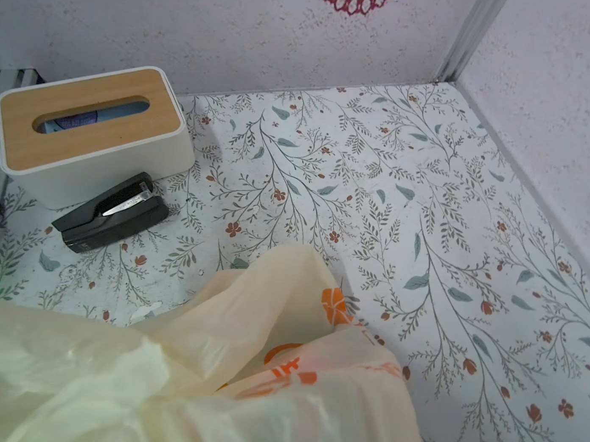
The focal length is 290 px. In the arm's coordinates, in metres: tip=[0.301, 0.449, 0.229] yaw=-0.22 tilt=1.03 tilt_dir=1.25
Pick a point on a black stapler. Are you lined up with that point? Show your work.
Black stapler: pixel (111, 213)
Going straight down, the gripper lands at: (274, 418)
Error right in the picture ≈ -0.190 m
Error up in the picture ≈ 0.176 m
Picture right, in the arm's axes = (cos(yaw), sin(yaw)) = (cos(-0.22), sin(-0.22)) = (0.976, -0.218)
Picture up, in the arm's axes = (-sin(yaw), cos(yaw)) = (0.218, 0.976)
Move = error right × picture right + error up × picture up = -0.190 × (0.976, -0.218) + 0.176 × (0.218, 0.976) = (-0.147, 0.213) m
Goal = tip + move = (0.301, 0.449) + (-0.147, 0.213) = (0.154, 0.662) m
Distance to move = √((-0.147)² + 0.213²) = 0.259 m
Lined up (within 0.02 m)? 0.259 ≥ 0.02, so no
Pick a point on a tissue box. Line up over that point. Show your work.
Tissue box: pixel (90, 121)
Going straight down, the gripper lands at: (274, 418)
Error right in the picture ≈ -0.236 m
Error up in the picture ≈ 0.274 m
Picture right, in the arm's axes = (cos(yaw), sin(yaw)) = (cos(-0.22), sin(-0.22)) = (0.976, -0.218)
Picture up, in the arm's axes = (-sin(yaw), cos(yaw)) = (0.218, 0.976)
Move = error right × picture right + error up × picture up = -0.236 × (0.976, -0.218) + 0.274 × (0.218, 0.976) = (-0.171, 0.319) m
Goal = tip + move = (0.301, 0.449) + (-0.171, 0.319) = (0.130, 0.768) m
Distance to move = √((-0.171)² + 0.319²) = 0.362 m
Lined up before moving (within 0.02 m)? 0.362 ≥ 0.02, so no
